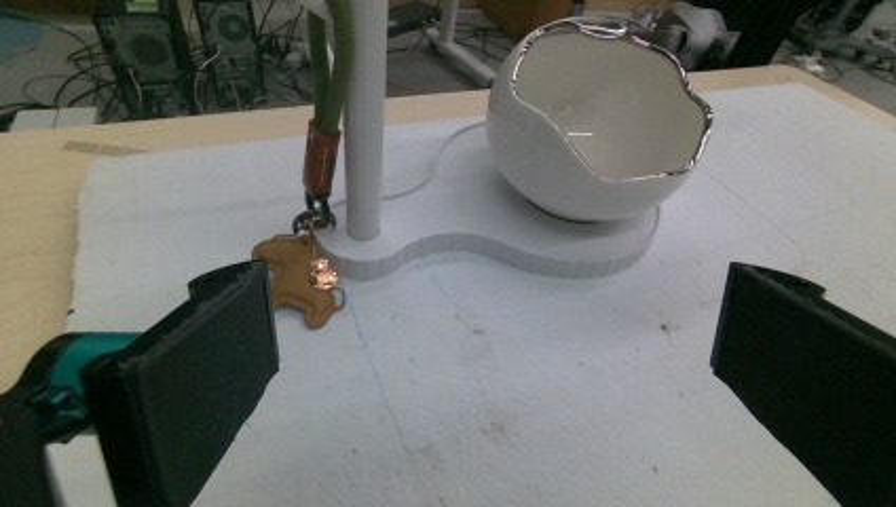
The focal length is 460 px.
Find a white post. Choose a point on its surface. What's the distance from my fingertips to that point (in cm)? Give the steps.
Where the fingertips would meet: pixel (487, 283), depth ~ 11.4 cm
White post: pixel (364, 104), depth ~ 21.2 cm
Forward = object depth - fingertip depth = 21.2 - 11.4 = 9.8 cm
Right of the fingertips ~ -4.8 cm
Down from the fingertips ~ -7.6 cm
Total distance = sqrt(forward**2 + right**2 + down**2) = sqrt(9.8**2 + (-4.8)**2 + (-7.6)**2) = 13.3 cm
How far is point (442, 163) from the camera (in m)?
0.34
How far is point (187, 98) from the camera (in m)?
1.33
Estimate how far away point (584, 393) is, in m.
0.23
